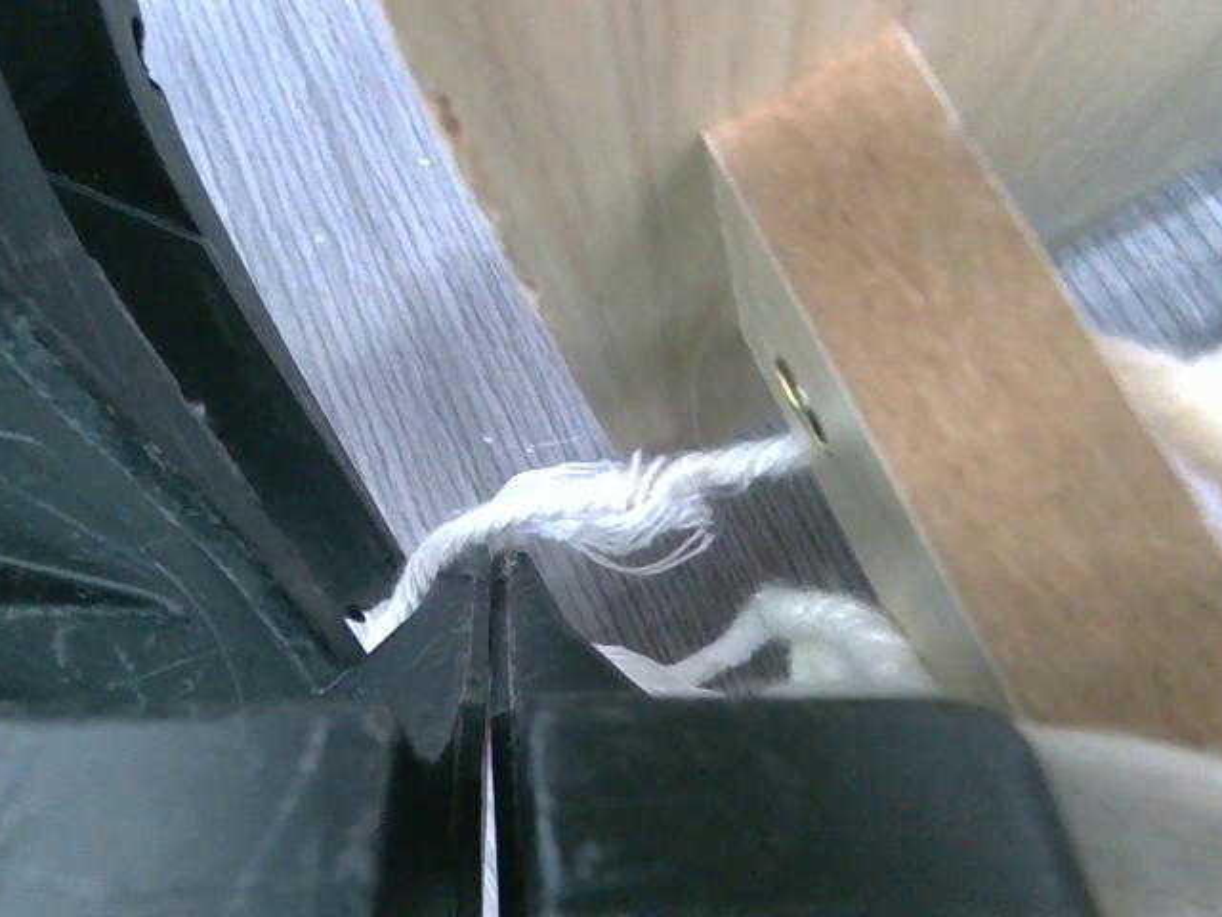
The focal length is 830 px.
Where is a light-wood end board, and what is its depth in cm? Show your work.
Pixel: (1062, 591)
Edges: (768, 106), (1151, 734)
Apparent span = sqrt((1151 - 768)**2 + (734 - 106)**2) = 736 px
Actual span ~ 4.0 cm
Depth = focal length * actual span / apparent span = 830 * 4.0 / 736 = 4.5 cm
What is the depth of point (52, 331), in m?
0.060
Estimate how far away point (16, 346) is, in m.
0.060
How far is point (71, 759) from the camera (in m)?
0.033
